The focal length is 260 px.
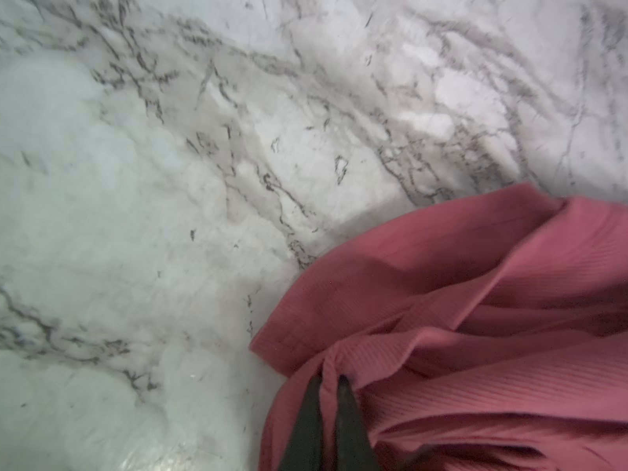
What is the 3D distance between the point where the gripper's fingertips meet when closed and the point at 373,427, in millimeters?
29

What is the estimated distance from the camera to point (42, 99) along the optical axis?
0.13 metres

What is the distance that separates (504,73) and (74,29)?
0.876 feet

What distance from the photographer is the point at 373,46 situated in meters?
0.17

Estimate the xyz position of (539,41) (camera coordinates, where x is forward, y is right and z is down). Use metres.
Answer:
(0.206, 0.181, -0.146)

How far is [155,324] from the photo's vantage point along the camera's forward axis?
0.12m

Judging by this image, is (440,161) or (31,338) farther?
(440,161)

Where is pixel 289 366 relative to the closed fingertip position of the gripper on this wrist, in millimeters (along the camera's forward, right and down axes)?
(26, -15, 2)

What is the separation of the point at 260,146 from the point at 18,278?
4.57 inches

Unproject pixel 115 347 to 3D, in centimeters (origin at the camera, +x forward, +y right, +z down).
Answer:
(11.5, -8.4, 4.5)

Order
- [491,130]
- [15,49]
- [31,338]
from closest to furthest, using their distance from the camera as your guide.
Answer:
[31,338], [15,49], [491,130]

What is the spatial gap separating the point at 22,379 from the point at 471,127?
0.26 meters

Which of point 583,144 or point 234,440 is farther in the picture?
point 583,144

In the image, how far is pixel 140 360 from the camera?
0.380 ft

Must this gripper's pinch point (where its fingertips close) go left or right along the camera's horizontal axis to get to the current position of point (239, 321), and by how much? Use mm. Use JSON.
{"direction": "left", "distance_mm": 39}

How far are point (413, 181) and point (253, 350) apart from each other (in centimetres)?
12.4

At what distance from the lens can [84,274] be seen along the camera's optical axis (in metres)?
0.12

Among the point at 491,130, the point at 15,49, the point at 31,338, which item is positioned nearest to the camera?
the point at 31,338

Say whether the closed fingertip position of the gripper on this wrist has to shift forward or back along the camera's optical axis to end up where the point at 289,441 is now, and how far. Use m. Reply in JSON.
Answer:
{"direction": "back", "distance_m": 0.029}

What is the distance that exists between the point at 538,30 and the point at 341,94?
0.615 ft

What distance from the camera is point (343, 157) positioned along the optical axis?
0.15m

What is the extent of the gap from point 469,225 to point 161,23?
19.4 cm

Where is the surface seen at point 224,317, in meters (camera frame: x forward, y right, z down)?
(0.125, -0.041, 0.036)

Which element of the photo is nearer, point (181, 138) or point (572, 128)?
point (181, 138)

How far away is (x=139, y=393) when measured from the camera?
0.371 feet

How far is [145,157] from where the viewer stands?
13.4 cm

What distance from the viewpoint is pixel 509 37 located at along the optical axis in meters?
0.20
